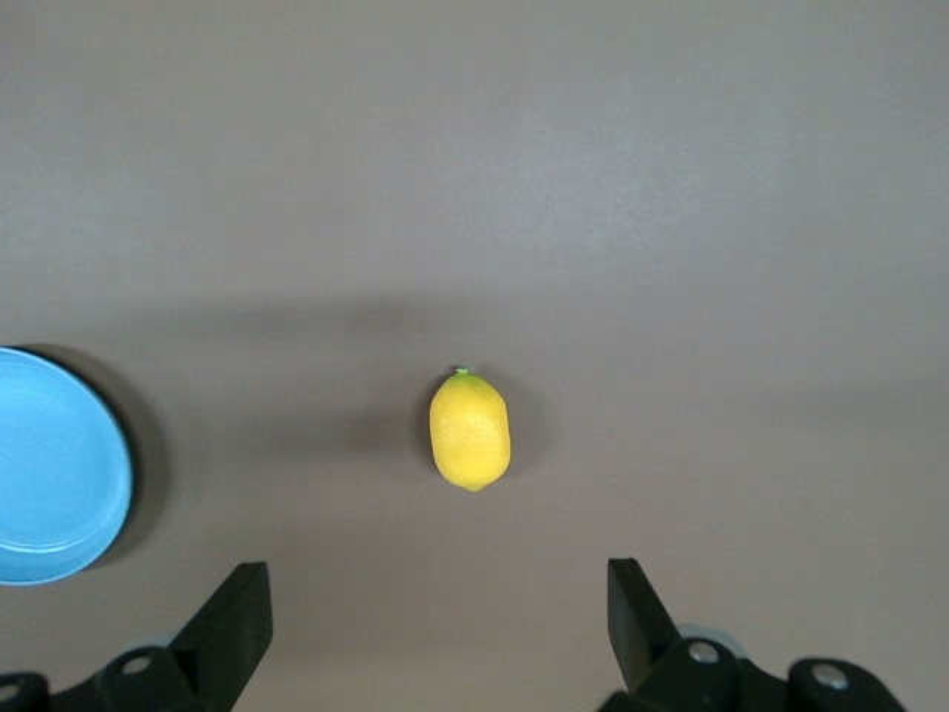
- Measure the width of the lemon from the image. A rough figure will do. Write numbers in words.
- Fifty-six millimetres
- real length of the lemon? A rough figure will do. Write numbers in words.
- Eighty-six millimetres
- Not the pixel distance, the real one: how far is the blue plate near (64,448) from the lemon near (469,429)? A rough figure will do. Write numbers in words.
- Three hundred thirty-eight millimetres
